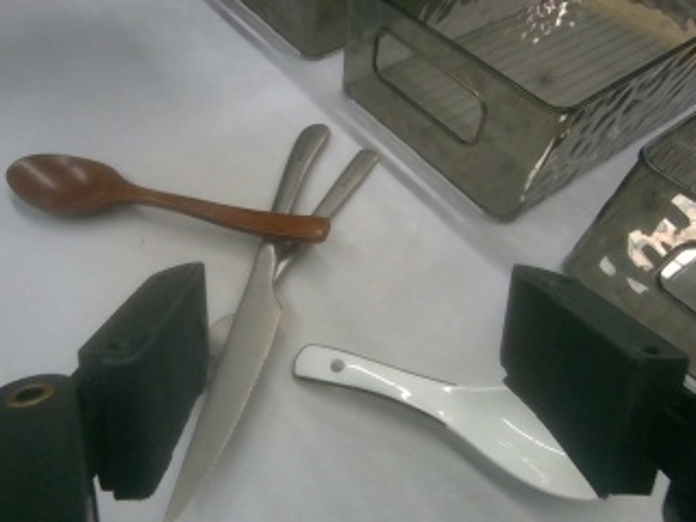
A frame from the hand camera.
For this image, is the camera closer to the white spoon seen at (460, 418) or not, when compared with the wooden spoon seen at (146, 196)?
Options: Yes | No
Yes
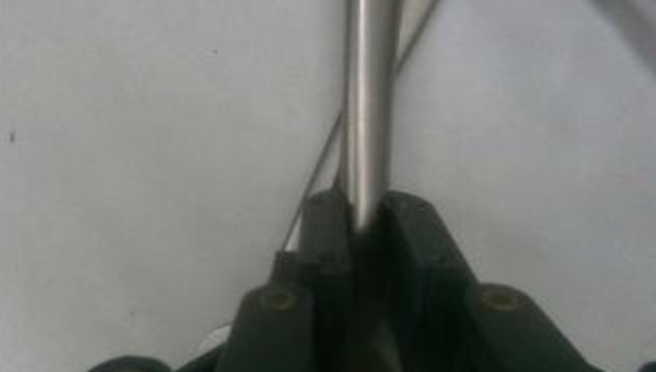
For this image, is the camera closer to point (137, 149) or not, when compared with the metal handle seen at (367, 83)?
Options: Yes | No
No
